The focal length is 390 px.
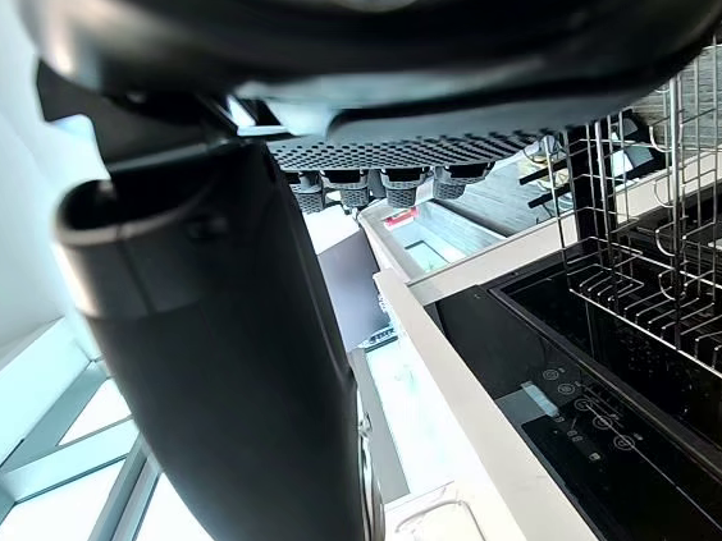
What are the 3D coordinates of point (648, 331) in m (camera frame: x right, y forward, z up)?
(0.329, 0.439, -0.071)

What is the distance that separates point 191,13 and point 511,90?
3.7cm

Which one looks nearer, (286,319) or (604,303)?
(286,319)

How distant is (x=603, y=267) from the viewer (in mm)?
601

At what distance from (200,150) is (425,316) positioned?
0.539 metres

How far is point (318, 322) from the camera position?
6.6 centimetres

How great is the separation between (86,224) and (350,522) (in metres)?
0.069

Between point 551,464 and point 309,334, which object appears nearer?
point 309,334

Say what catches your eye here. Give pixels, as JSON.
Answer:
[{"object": "lowered dishwasher door", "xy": [528, 356]}]

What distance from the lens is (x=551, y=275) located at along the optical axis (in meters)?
0.633

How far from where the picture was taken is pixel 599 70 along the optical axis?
4.6 centimetres

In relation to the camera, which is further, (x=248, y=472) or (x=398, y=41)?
(x=248, y=472)

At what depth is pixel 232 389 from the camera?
0.058 meters

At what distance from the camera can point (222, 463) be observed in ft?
0.205

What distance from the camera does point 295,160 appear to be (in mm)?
87

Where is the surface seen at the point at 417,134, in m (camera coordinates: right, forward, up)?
(0.009, 0.062, 0.021)

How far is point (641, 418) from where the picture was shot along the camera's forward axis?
0.340 m

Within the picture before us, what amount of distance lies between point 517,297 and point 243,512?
0.600 metres
